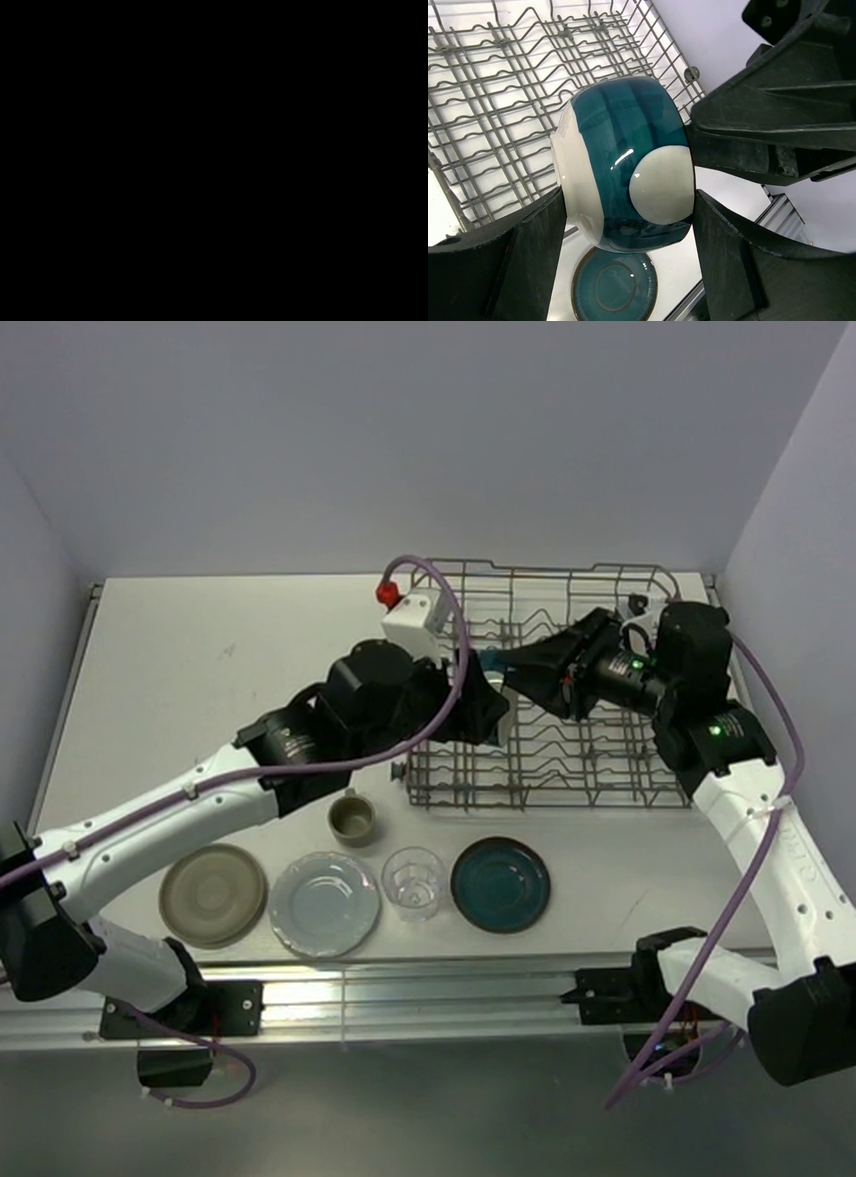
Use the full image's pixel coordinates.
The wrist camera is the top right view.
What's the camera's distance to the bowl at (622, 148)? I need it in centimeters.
12.1 cm.
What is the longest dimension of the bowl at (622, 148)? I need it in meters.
0.097 m.
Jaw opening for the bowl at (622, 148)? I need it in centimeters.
6.8 cm.
